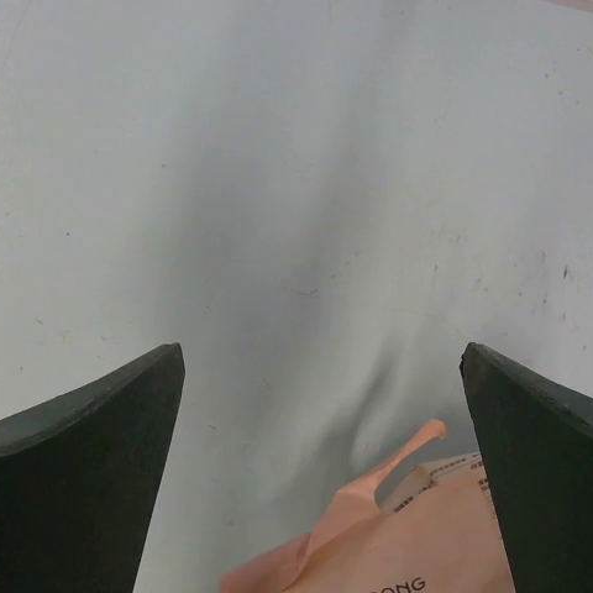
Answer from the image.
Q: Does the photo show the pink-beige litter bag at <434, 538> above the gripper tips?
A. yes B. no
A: B.
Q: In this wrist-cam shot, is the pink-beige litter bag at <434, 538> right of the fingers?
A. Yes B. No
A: A.
